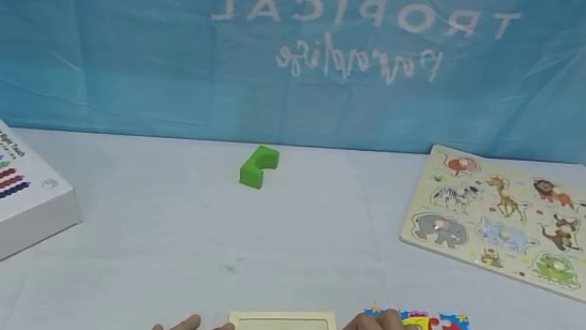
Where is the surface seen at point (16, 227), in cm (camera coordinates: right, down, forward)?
(-28.9, 7.3, 52.6)

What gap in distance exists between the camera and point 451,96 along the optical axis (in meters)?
0.730

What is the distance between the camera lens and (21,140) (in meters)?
0.627

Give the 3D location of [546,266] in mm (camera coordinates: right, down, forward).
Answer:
(299, 134, 626)

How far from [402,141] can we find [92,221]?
17.75 inches

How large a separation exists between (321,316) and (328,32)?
1.255ft

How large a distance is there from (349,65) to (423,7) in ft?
0.394

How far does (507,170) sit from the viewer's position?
77.2 cm

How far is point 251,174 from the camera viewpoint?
2.219 feet

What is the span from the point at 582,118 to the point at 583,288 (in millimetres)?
284

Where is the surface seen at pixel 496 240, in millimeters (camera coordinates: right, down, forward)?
(248, 103, 649)

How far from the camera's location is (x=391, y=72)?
69.6cm

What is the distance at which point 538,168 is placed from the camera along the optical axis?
78.5 cm

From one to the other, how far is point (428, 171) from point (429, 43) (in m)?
0.198

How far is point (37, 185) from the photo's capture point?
55.7 cm

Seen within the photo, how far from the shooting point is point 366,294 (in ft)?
1.869

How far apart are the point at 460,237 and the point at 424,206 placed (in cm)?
6.3

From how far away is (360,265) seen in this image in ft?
1.961
